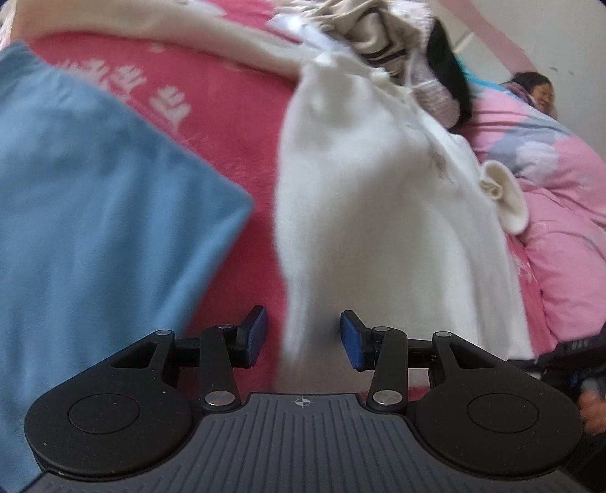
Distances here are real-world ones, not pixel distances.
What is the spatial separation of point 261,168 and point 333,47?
42.4cm

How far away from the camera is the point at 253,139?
212 mm

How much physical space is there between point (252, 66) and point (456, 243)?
11.90 inches

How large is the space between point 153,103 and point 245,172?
0.10 metres

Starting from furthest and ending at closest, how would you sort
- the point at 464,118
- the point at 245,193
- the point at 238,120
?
1. the point at 464,118
2. the point at 238,120
3. the point at 245,193

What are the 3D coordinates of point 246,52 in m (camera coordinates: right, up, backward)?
(-0.064, 0.220, -0.257)

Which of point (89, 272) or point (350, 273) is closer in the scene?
point (89, 272)

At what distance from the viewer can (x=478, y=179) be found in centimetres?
45.6

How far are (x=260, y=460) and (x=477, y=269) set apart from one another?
0.34 m

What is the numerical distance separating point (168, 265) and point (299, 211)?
0.284ft

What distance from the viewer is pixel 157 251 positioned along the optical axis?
12.6cm

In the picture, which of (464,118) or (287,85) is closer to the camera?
(287,85)

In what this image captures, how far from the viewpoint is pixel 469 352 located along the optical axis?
0.261ft

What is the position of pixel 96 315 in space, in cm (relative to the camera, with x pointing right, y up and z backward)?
(-9.2, -2.9, -9.9)

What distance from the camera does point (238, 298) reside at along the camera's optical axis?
0.15 metres

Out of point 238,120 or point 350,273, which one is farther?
point 238,120

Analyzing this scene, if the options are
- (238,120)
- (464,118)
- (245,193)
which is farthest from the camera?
(464,118)

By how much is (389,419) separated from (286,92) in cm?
31.8

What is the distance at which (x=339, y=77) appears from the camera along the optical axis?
1.162ft

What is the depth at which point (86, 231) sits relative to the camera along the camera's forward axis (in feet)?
0.35

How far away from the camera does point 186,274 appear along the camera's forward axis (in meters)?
0.13

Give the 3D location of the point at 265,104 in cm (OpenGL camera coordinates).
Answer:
(-3.7, 14.0, -24.7)

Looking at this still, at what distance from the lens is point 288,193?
0.18 m
